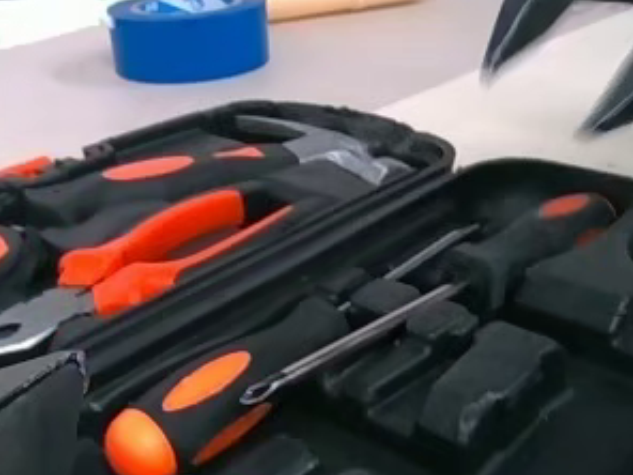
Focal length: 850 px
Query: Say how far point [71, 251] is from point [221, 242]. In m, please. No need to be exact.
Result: 0.05 m
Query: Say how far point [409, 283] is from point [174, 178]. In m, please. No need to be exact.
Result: 0.11 m
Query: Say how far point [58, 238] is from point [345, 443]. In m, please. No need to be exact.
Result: 0.14 m
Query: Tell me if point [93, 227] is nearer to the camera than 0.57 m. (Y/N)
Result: Y
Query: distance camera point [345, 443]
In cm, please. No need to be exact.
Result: 22 cm
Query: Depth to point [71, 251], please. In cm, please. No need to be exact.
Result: 28 cm
